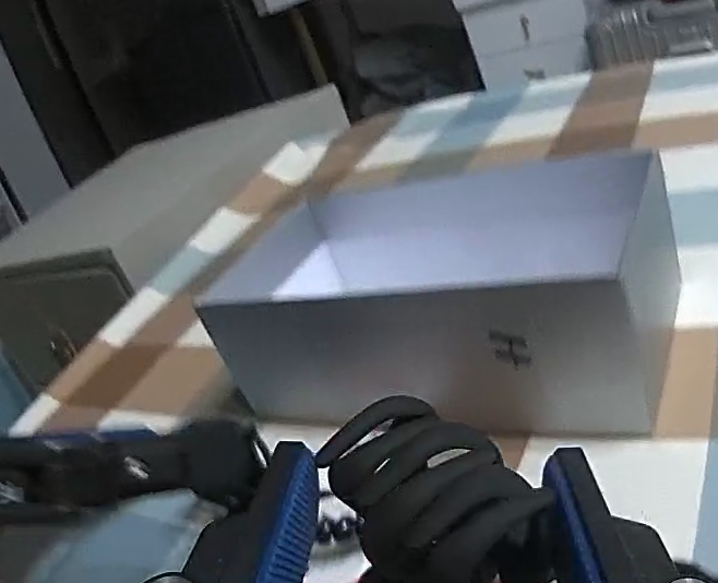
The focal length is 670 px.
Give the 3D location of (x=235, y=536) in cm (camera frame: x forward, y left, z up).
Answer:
(9.4, 1.9, -3.6)

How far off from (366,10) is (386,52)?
0.294m

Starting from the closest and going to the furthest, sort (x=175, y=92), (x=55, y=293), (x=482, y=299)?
(x=482, y=299) → (x=55, y=293) → (x=175, y=92)

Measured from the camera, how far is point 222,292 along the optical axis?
11.63 inches

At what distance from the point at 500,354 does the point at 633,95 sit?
381mm

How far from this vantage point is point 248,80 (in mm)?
2058

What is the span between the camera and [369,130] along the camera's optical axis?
68.5 cm

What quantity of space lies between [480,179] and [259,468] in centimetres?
15.8

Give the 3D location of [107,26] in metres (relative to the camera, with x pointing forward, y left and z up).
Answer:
(2.196, 0.934, 0.949)

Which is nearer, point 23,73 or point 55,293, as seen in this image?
point 55,293

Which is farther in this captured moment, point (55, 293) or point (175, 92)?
point (175, 92)

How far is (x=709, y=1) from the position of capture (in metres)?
1.176

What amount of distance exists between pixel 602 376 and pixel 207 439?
0.399ft

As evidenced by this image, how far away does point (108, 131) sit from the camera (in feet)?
8.385

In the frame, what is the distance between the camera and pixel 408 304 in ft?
0.722

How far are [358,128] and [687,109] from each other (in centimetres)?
36.8

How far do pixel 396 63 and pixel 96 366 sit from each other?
1.778 m

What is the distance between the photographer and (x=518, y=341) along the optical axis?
205 mm

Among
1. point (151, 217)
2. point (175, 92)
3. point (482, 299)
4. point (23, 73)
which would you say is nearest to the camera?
point (482, 299)

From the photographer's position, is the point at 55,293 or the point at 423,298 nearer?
the point at 423,298

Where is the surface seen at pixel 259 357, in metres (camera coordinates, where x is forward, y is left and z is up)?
(0.283, 0.043, -0.028)

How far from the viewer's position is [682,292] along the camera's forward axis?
0.263 metres

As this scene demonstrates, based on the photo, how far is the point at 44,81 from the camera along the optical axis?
8.455 ft
